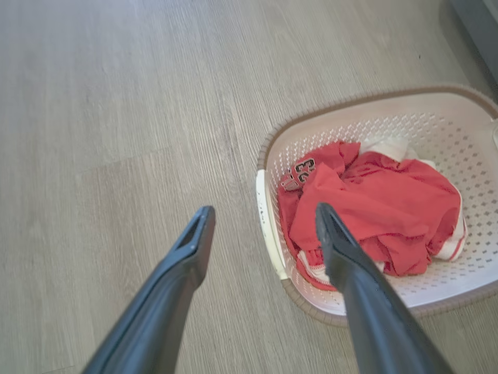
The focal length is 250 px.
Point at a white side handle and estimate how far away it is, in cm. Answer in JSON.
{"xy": [261, 194], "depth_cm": 26.3}
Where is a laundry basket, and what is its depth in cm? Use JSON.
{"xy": [451, 122], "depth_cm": 31.9}
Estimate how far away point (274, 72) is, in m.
0.481
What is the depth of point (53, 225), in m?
0.426
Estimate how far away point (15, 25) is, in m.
0.544
